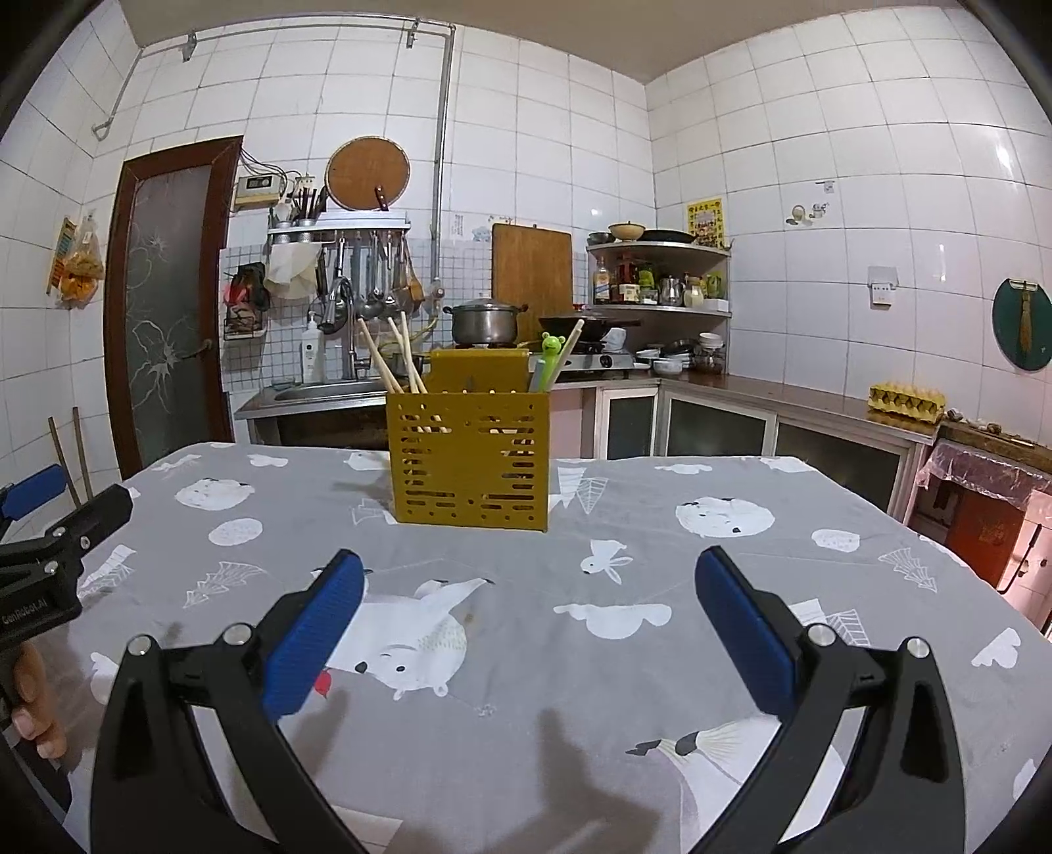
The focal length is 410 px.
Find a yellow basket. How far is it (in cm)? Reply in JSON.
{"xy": [469, 458], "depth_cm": 36.7}
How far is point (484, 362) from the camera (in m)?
0.421
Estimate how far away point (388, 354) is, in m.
1.563
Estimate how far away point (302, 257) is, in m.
1.239
